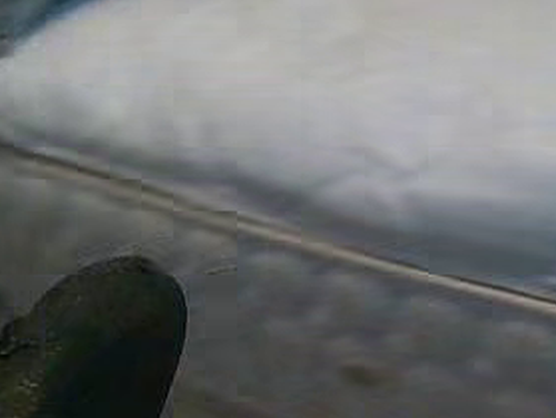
[INFO] sensor-to-surface at (509, 341) distance: 57 centimetres
[INFO] measured distance the surface at (44, 309) to the surface at (493, 64): 61 centimetres
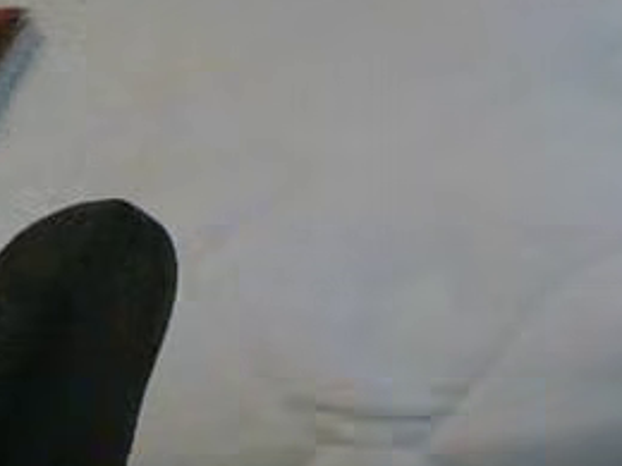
[INFO] sensor-to-surface at (336, 130) distance: 45 centimetres
[INFO] measured distance the surface at (527, 115) to the surface at (336, 130): 9 centimetres
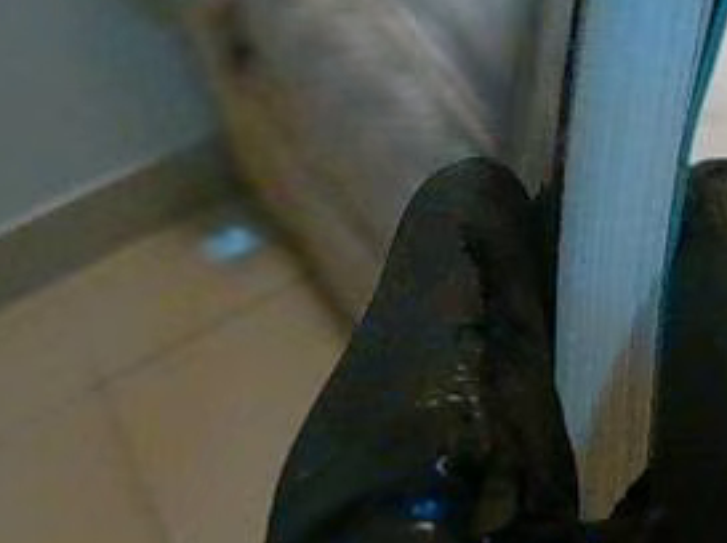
[INFO] sensor-to-surface at (579, 177) distance: 7 centimetres
[INFO] measured distance the surface at (685, 129) to the surface at (600, 238): 1 centimetre
